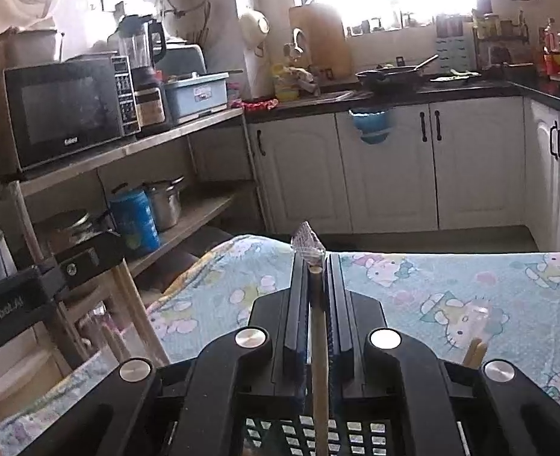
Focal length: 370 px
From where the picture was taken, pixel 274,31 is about 1.96 meters away.
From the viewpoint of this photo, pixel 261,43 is 1.95 meters away.
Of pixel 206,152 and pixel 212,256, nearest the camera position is pixel 212,256.
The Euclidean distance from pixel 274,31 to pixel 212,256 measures 1.75 meters.
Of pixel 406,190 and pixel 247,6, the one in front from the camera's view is pixel 406,190.
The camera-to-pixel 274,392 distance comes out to 0.07 meters.
